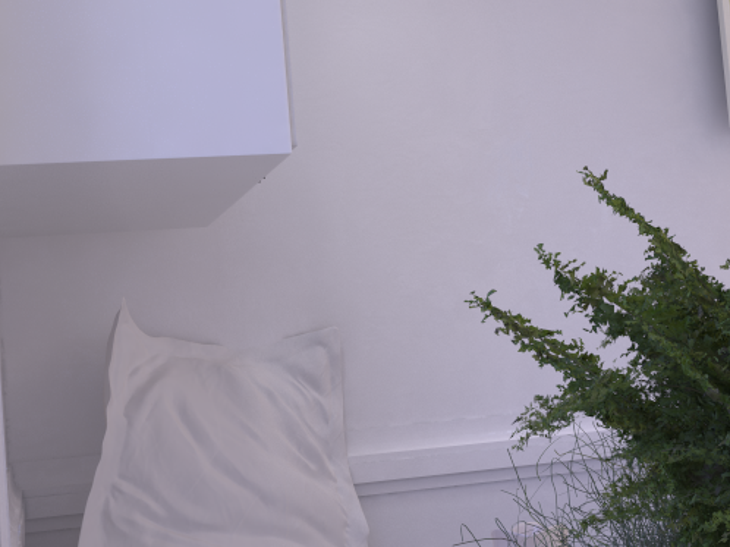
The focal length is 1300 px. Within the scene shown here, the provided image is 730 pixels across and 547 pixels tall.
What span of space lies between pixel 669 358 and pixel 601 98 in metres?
2.06

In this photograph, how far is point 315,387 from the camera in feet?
8.39

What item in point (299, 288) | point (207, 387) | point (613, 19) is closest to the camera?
point (207, 387)

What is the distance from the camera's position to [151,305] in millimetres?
2517

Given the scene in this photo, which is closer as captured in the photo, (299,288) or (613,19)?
(299,288)

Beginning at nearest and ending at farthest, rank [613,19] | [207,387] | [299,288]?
[207,387] < [299,288] < [613,19]

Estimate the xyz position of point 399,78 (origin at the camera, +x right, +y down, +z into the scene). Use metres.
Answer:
(0.07, -0.40, 2.68)

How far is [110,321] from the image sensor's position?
2.50 metres

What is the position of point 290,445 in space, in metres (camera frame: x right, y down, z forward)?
(-0.14, 0.32, 2.46)

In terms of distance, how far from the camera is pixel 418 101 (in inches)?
106

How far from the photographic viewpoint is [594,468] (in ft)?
8.88

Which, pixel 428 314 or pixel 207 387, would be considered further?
pixel 428 314

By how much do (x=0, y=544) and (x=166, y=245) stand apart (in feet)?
3.90

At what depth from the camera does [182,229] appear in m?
2.54

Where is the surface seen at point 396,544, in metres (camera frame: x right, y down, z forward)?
(0.06, 0.54, 2.60)

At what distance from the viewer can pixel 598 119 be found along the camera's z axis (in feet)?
9.13

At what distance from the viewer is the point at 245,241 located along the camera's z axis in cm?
257

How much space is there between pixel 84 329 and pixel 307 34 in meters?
0.74

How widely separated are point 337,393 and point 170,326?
14.0 inches

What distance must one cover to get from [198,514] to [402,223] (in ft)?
2.46

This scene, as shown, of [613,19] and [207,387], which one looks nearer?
[207,387]

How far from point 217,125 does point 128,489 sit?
86cm

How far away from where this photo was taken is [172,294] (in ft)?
8.30
